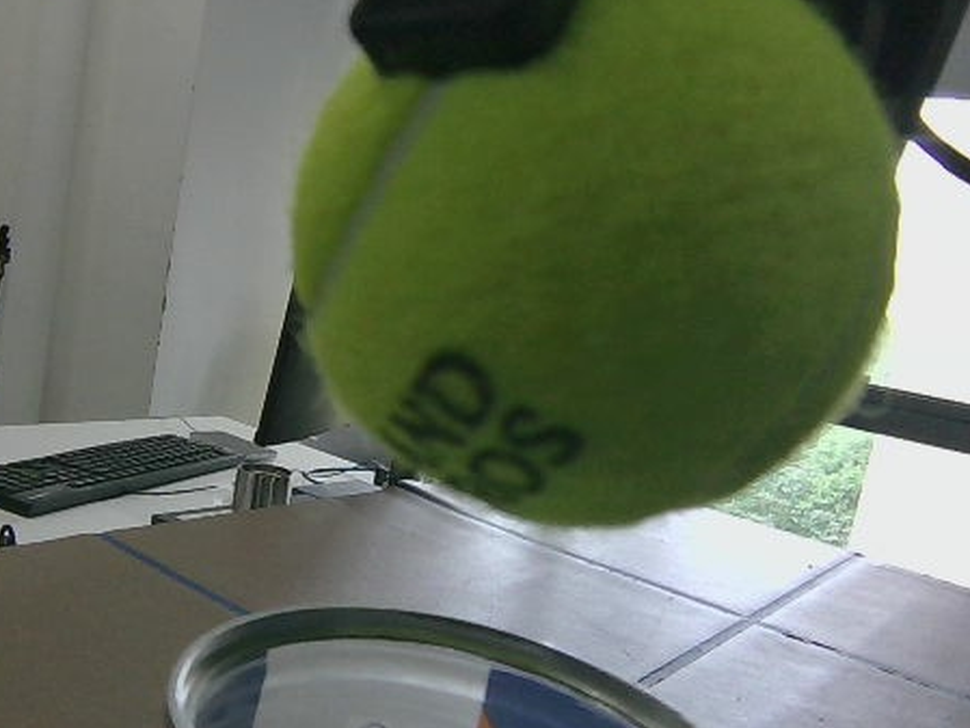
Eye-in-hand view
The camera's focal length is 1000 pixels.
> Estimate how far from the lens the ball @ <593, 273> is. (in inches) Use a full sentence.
In this image, the depth of the ball @ <593, 273> is roughly 5.0 in.
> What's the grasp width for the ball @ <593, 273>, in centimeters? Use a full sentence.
From the image, the width of the ball @ <593, 273> is estimated at 8.6 cm.
